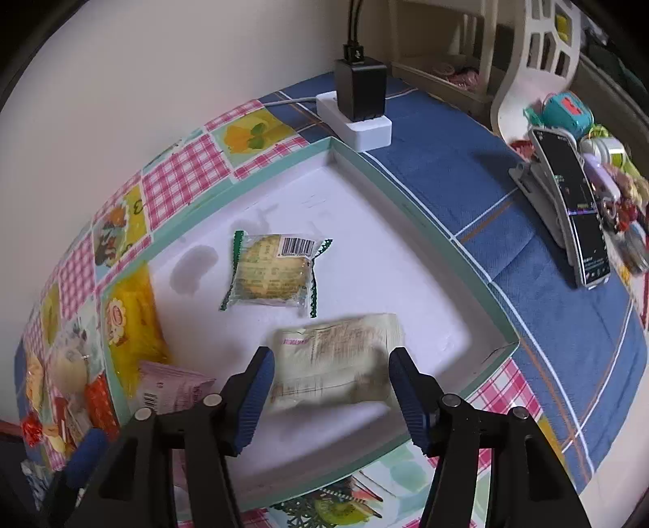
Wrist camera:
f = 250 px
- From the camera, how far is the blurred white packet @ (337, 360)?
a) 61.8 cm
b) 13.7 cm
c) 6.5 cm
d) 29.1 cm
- b) 13.7 cm
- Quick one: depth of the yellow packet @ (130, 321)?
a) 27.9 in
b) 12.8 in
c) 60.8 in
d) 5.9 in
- d) 5.9 in
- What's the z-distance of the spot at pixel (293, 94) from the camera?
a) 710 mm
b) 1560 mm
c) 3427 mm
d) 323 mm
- d) 323 mm
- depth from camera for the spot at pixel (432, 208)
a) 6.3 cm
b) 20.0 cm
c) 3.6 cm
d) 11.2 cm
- b) 20.0 cm
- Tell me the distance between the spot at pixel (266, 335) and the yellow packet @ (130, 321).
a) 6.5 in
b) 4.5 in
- b) 4.5 in
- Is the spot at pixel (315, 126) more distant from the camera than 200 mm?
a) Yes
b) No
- a) Yes
